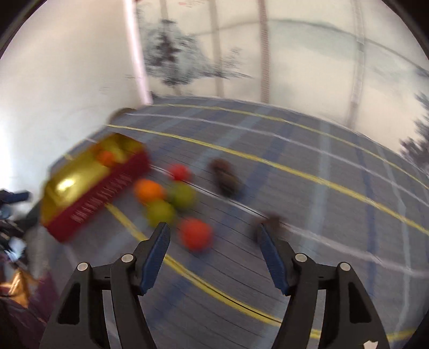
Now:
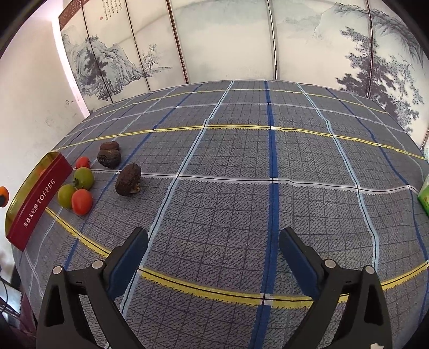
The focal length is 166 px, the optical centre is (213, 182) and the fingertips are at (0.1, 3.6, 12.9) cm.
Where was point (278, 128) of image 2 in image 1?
[374, 204]
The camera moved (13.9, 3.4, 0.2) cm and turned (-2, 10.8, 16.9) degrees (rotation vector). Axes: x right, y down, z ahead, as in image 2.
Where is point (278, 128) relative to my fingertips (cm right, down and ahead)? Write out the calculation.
Match in image 1: (374, 204)
Lens distortion: too large to triangulate
Estimated depth ≈ 22.6 cm
Right of the camera ≈ 9.7 cm
Down from the camera ≈ -8.1 cm
From the fingertips = (right, down, depth) − fingertips = (9.7, -8.1, 22.6) − (0.1, 3.6, 12.9) = (9.6, -11.7, 9.7) cm
Would closing now pinch that exact spot? no
